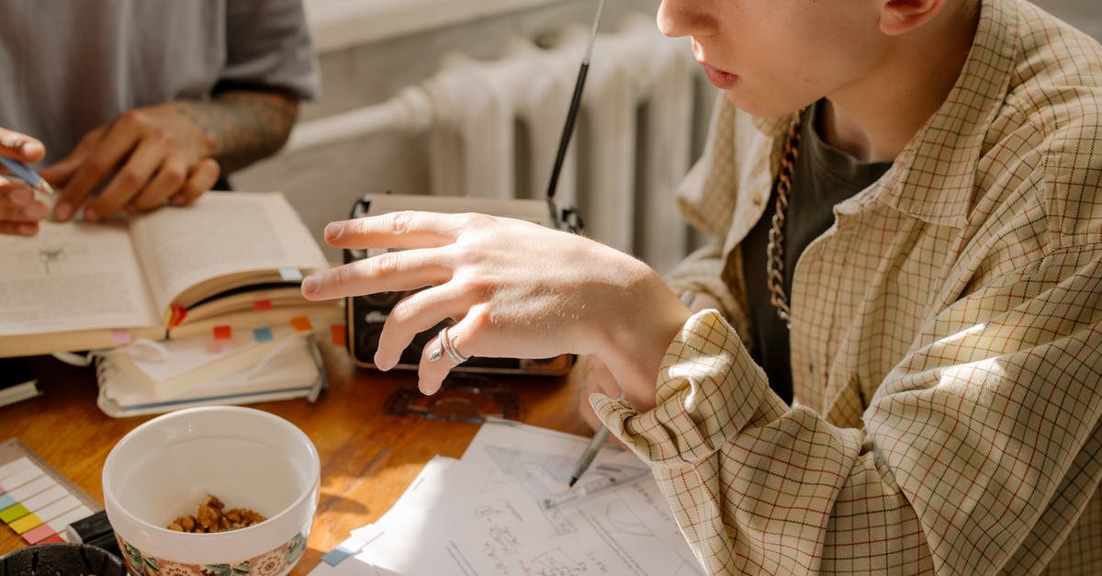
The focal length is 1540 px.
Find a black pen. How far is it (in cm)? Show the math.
Pixel: (590, 453)
Edges: (567, 489), (623, 393)
Apparent size = √((623 - 567)² + (489 - 393)²) = 111 px
Physical size ≈ 8.2 cm
Distance from the camera = focal length · physical size / apparent size = 1540 · 8.2 / 111 = 113.8 cm
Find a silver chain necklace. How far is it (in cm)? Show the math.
Pixel: (779, 225)
Edges: (786, 324), (801, 113)
Apparent size = √((801 - 786)² + (324 - 113)²) = 212 px
Physical size ≈ 17.9 cm
Distance from the camera = focal length · physical size / apparent size = 1540 · 17.9 / 212 = 130.0 cm
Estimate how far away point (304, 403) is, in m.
1.206
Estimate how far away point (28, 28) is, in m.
1.386
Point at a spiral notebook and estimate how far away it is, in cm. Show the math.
Pixel: (208, 374)
Edges: (100, 383), (320, 363)
Apparent size = √((320 - 100)² + (383 - 363)²) = 221 px
Physical size ≈ 17.2 cm
Distance from the camera = focal length · physical size / apparent size = 1540 · 17.2 / 221 = 119.9 cm
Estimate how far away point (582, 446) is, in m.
1.165
